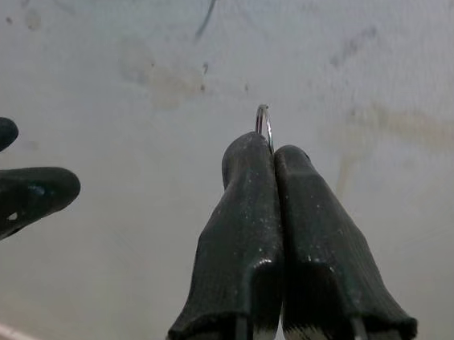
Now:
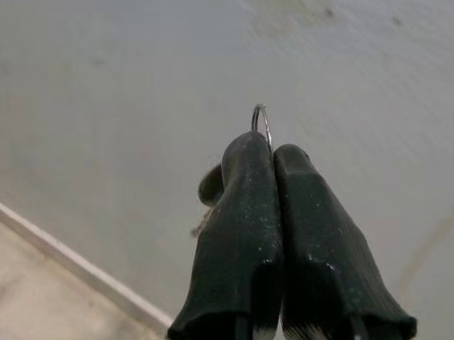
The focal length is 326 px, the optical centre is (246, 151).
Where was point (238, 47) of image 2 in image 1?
[146, 119]
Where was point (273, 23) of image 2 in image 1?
[167, 99]
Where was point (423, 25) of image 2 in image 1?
[261, 87]
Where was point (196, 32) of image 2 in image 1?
[114, 113]
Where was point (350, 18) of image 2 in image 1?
[216, 88]
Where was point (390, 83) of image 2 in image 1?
hidden
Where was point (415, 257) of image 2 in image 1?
hidden
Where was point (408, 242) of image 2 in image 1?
hidden
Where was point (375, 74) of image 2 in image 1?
[243, 124]
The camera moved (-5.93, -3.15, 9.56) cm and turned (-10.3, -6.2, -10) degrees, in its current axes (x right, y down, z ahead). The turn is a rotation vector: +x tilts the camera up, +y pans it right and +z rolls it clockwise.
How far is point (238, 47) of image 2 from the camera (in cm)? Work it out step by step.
Match in image 1: (146, 119)
Lens distortion: small
With the camera's turn undone = (146, 119) rotated by (10.3, 6.2, 10) degrees = (193, 46)
Shift in x = 193 - 238 = -45 px
Pixels from centre = 193 - 246 = -53 px
Depth = (focal length * move right - pixels from centre * move ahead) / shift = (326 * (-5.93) - (-53) * 9.56) / (-45) = (-1933.18 - (-506.68)) / (-45) = -1426.5 / (-45) = 31.7 cm
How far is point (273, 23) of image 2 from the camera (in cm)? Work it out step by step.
Match in image 1: (167, 99)
Lens distortion: small
With the camera's turn undone = (167, 99) rotated by (10.3, 6.2, 10) degrees = (216, 28)
Shift in x = 216 - 273 = -57 px
Pixels from centre = 216 - 246 = -30 px
Depth = (focal length * move right - pixels from centre * move ahead) / shift = (326 * (-5.93) - (-30) * 9.56) / (-57) = (-1933.18 - (-286.8)) / (-57) = -1646.38 / (-57) = 28.9 cm
